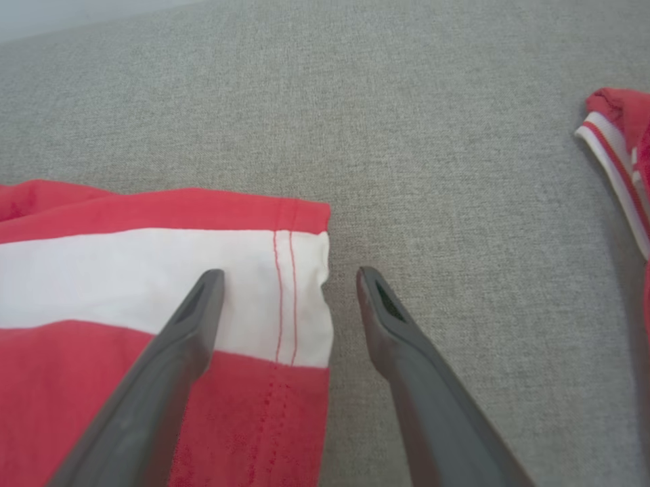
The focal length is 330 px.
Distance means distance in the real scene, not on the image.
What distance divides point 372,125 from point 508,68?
8.1 cm

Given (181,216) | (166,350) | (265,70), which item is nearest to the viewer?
(166,350)

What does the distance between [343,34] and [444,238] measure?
145 millimetres

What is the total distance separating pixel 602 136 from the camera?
15.3 centimetres

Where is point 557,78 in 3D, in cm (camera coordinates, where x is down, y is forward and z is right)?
(-8.5, 18.1, 11.9)

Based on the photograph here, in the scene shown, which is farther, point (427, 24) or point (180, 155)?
point (427, 24)

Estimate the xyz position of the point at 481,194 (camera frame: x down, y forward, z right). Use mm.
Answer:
(-21, 151, 68)

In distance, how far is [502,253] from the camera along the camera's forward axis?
0.457ft

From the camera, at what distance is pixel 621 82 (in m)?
0.181

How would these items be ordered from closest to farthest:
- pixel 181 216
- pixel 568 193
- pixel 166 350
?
pixel 166 350
pixel 181 216
pixel 568 193

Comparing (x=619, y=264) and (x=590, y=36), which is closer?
(x=619, y=264)

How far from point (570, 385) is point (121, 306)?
0.528ft

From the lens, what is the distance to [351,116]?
175 mm

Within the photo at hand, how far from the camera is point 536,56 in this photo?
0.620 ft

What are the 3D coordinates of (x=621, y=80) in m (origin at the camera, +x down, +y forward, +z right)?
(-0.085, 0.182, 0.154)

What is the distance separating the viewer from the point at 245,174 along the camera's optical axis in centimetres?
16.2

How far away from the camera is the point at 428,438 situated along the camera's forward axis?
0.060 metres

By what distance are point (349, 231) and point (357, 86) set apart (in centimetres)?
8.8

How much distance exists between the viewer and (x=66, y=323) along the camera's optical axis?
0.333 ft

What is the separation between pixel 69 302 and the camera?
0.363 ft

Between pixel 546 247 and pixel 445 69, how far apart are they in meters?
0.109

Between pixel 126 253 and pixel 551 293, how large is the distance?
0.161 meters

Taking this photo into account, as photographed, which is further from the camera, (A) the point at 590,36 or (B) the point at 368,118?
(A) the point at 590,36
